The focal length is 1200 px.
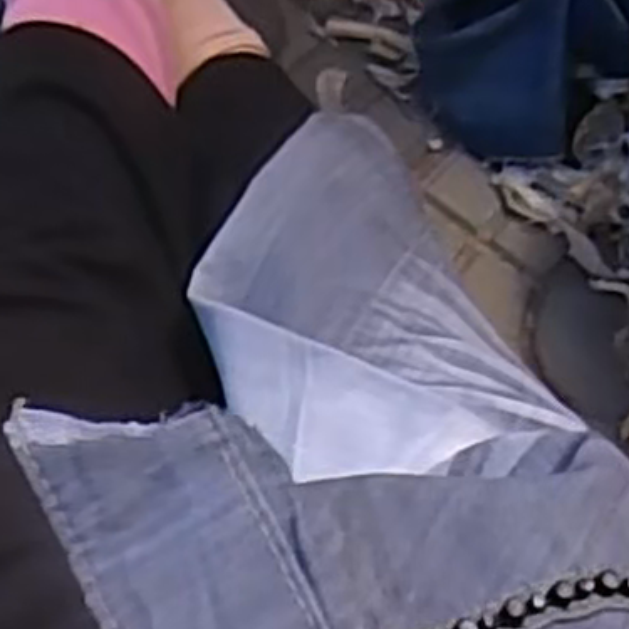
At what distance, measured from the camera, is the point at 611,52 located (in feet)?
2.224

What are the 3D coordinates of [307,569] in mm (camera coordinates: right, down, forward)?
(-1, 46, 215)

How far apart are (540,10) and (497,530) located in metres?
0.476

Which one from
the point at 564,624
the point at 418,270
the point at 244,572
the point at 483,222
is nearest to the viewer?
the point at 244,572

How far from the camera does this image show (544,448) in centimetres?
31.0

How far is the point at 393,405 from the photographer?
430 millimetres

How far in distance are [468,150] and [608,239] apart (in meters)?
0.099

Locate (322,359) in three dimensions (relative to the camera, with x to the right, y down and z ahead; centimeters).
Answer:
(0.3, 1.7, 44.6)

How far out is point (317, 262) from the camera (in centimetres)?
49.0

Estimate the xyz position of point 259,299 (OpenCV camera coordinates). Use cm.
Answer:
(-2.2, -0.6, 49.0)

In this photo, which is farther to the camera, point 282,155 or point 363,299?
point 282,155

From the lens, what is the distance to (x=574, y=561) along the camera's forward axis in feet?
0.828

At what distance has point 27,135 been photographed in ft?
1.664

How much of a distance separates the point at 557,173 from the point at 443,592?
49.1 cm

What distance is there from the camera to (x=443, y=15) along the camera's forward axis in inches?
28.04

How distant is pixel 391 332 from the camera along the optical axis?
47.6cm

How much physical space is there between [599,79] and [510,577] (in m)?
0.490

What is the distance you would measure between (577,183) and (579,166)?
1.1 centimetres

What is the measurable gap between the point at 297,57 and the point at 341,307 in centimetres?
31.0

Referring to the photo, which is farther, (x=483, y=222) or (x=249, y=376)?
(x=483, y=222)

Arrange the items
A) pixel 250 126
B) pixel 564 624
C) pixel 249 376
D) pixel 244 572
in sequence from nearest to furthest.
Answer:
pixel 244 572 < pixel 564 624 < pixel 249 376 < pixel 250 126

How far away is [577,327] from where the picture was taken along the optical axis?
66.1cm
